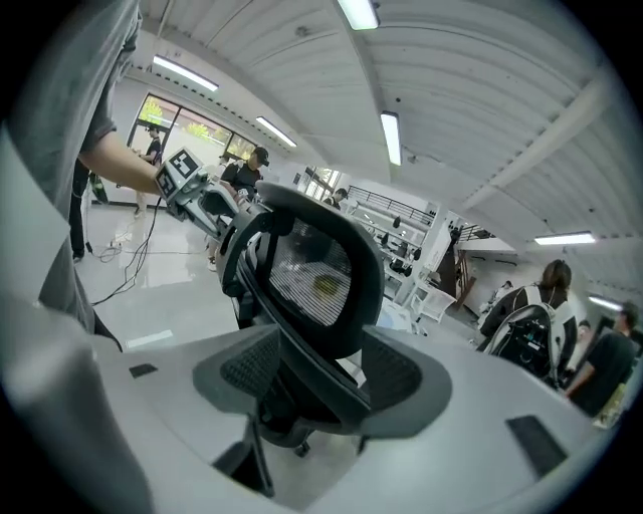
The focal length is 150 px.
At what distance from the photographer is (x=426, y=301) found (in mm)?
2138

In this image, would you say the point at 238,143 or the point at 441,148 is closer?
the point at 441,148

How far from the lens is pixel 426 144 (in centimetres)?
178.2

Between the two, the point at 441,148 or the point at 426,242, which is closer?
the point at 441,148

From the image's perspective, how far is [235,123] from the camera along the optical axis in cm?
313.8

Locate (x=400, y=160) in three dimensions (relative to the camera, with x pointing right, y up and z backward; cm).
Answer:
(127.4, 151.1, -205.9)

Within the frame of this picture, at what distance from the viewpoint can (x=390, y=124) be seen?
1.389m

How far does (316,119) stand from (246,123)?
2565 mm

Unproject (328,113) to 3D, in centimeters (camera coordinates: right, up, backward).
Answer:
(11.5, 246.7, -210.9)

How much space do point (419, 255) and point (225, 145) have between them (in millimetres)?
5966

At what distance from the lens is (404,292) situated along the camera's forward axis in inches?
132.13

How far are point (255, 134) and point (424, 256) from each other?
580.0 centimetres

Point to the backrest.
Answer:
(315, 270)

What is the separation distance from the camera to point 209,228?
10.55 inches

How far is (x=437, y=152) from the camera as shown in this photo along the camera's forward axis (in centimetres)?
180.5

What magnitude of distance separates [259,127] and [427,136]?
4340mm

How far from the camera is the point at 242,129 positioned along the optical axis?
11.116ft
